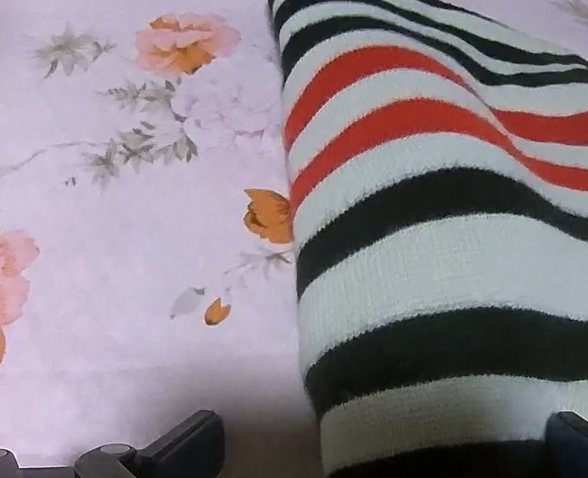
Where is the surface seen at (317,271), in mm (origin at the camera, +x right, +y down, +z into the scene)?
(7, 9, 159)

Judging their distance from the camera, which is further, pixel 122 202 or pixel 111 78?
pixel 111 78

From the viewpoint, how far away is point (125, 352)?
0.534 feet

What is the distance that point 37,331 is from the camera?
16.3 centimetres

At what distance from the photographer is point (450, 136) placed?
168 millimetres

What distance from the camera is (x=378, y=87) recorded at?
187mm

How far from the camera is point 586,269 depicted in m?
0.159

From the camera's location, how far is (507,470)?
111 millimetres

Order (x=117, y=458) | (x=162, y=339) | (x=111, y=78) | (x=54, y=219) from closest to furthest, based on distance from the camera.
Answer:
(x=117, y=458)
(x=162, y=339)
(x=54, y=219)
(x=111, y=78)

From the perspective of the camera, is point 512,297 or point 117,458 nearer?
point 117,458

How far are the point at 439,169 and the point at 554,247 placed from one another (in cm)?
4.2

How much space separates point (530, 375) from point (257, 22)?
0.252 metres

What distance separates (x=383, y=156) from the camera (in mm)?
167

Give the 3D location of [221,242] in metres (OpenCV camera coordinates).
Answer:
(-0.026, 0.001, 0.198)

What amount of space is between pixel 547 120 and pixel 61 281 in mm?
205

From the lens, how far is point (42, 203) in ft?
0.667

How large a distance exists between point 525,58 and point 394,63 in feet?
0.349

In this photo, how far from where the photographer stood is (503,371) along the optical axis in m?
0.127

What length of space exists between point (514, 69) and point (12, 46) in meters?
0.262

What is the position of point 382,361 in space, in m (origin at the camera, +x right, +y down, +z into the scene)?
(0.021, 0.030, 0.132)

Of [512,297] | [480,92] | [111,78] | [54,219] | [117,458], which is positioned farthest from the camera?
[111,78]

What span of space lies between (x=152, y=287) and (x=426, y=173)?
0.307 feet

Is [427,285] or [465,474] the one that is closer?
[465,474]
